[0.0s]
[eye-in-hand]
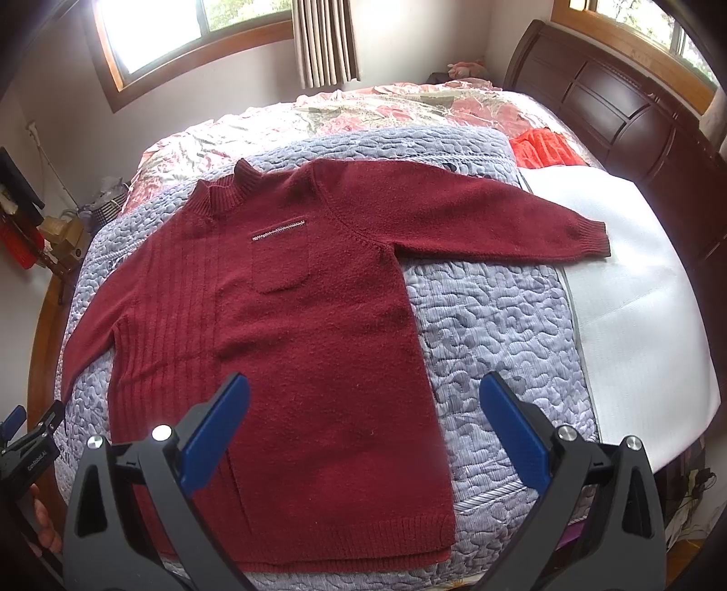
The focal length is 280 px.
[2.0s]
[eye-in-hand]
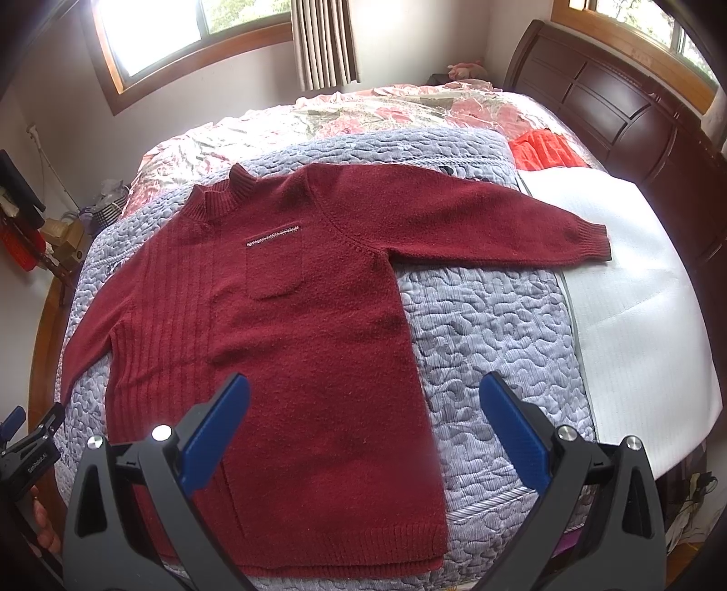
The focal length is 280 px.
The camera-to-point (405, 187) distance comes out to 0.388 metres.
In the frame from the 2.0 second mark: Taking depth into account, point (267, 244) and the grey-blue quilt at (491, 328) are 0.329 metres apart.
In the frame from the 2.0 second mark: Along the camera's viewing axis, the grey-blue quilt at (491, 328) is 0.326 metres out.
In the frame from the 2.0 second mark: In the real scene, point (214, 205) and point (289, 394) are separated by 0.338 metres, point to point.
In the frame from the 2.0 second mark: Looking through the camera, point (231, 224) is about 0.408 metres away.
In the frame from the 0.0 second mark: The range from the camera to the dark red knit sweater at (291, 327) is 0.334 metres.
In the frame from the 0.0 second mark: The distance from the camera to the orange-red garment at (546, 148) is 0.637 metres.
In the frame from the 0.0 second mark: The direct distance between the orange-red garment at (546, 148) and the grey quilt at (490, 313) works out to 0.695 metres.
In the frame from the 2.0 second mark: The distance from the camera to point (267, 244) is 0.388 metres.
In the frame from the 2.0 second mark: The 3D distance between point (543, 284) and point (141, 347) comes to 0.620 metres.
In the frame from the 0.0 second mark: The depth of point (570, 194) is 0.398 metres.
